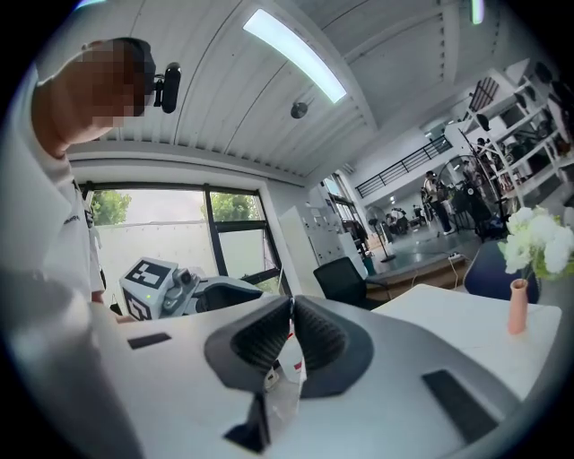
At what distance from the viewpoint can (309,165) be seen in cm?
278.5

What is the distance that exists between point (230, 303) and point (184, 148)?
206.8cm

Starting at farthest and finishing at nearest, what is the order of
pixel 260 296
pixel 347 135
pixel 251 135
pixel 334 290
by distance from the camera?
pixel 347 135 > pixel 251 135 > pixel 334 290 > pixel 260 296

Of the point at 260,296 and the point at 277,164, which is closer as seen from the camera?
the point at 260,296

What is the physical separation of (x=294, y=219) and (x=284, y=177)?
1.18 meters

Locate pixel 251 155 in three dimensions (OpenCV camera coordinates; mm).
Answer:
(-666, -1183, 1995)

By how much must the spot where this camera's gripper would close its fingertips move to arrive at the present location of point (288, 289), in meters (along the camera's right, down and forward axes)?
(-0.060, 0.932, 1.959)

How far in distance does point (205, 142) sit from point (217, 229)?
1.19 m

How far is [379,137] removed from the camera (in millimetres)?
2020

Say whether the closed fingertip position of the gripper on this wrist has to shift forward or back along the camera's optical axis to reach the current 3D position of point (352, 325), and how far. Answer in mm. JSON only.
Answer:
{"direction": "back", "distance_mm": 39}

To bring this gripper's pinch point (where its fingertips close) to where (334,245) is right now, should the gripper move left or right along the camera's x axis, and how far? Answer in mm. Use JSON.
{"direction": "right", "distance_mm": 673}

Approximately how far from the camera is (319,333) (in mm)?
76

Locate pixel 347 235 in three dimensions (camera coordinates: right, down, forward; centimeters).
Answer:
(109.5, 14.5, 257.4)

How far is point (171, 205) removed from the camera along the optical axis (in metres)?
1.41

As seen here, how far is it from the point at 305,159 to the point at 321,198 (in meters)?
1.31

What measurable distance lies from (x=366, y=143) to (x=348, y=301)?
257.8cm

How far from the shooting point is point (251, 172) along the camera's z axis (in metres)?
2.11

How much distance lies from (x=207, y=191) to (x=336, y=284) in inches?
82.96

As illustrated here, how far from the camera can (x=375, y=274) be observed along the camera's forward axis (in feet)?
8.29

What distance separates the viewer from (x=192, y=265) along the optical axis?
4.454 feet

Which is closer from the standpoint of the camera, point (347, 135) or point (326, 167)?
point (347, 135)

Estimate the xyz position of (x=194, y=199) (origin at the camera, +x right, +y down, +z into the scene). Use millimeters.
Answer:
(-1403, -409, 1659)

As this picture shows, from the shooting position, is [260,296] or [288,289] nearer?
[260,296]

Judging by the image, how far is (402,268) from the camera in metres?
2.08

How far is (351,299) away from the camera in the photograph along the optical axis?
1.26 m

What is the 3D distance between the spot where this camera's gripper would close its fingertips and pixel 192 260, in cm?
177.5

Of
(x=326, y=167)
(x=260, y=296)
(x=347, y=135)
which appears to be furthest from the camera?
(x=326, y=167)
